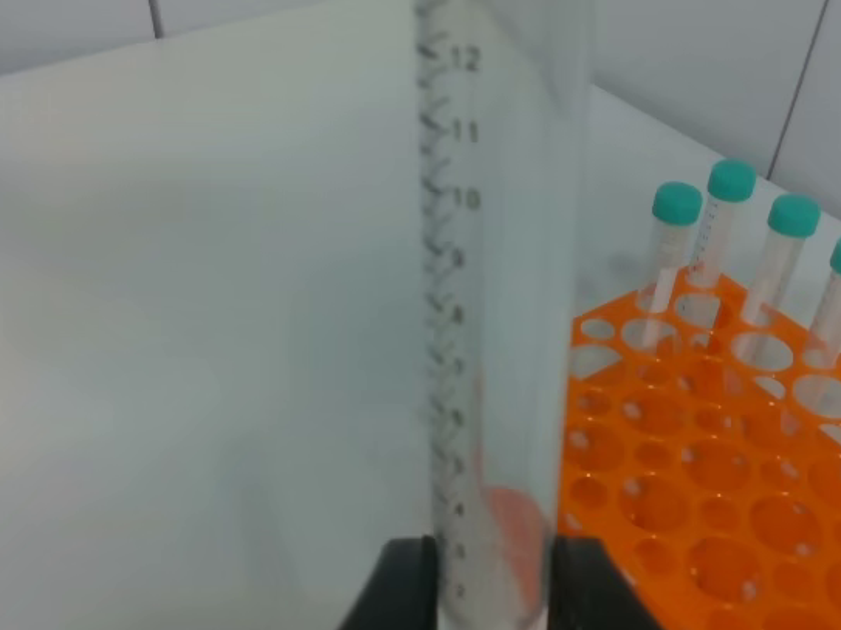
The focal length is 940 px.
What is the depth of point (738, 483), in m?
0.41
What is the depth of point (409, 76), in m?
0.73
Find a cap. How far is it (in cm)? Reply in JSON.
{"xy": [677, 198], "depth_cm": 43.4}
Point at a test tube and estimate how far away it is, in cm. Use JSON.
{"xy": [793, 219], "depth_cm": 46.2}
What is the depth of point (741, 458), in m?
0.42
